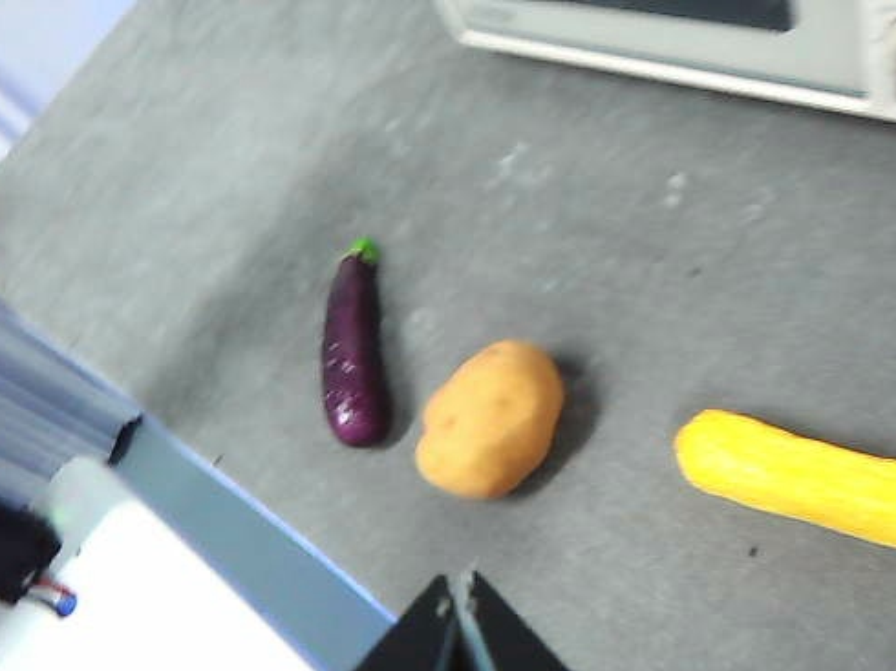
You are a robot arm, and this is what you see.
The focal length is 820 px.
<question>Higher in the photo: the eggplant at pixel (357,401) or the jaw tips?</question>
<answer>the eggplant at pixel (357,401)</answer>
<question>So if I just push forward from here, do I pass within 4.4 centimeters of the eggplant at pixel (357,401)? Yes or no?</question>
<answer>no</answer>
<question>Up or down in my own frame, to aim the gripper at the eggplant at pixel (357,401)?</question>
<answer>down</answer>
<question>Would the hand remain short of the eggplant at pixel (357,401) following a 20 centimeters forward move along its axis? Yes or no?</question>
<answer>yes</answer>
